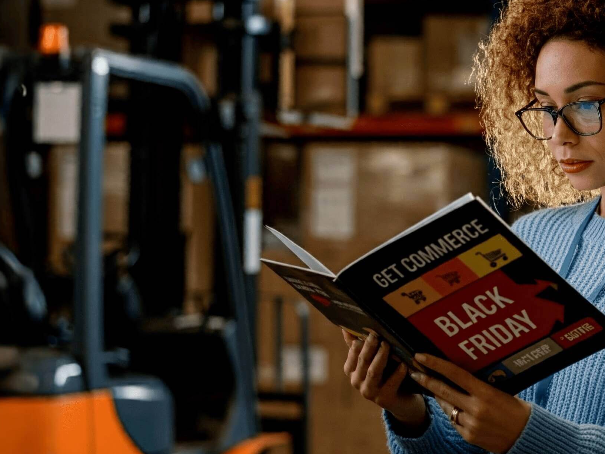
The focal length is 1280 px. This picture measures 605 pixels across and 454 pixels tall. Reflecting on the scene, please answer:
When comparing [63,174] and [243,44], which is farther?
[63,174]

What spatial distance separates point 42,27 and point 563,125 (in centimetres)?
635

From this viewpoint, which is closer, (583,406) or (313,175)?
(583,406)

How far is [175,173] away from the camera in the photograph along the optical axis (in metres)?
4.28

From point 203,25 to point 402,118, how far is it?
5.08 ft

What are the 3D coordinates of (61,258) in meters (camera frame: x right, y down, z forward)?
(-0.84, 0.11, 4.60)

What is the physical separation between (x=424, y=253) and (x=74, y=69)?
2.23 m

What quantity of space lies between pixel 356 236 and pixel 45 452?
315 centimetres

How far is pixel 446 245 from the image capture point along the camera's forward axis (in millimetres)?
1397

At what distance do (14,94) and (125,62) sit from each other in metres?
0.32

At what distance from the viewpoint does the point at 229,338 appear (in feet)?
14.1

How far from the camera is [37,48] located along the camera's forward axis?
7672mm

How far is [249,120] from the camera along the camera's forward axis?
4.82 meters

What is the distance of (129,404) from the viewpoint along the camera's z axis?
362 cm

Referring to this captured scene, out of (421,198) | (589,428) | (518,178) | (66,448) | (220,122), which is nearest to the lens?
(589,428)

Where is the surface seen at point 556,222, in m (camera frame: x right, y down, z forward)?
(0.34, -0.01, 1.71)

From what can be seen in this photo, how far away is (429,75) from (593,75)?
515 centimetres

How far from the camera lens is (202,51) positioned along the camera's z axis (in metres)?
6.09

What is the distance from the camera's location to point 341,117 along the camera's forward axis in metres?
6.00

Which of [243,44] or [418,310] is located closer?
[418,310]

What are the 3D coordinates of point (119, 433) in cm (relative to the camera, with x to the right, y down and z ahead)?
(-50, 56, 356)

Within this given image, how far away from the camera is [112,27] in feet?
15.7

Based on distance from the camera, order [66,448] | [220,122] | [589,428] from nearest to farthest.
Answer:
1. [589,428]
2. [66,448]
3. [220,122]
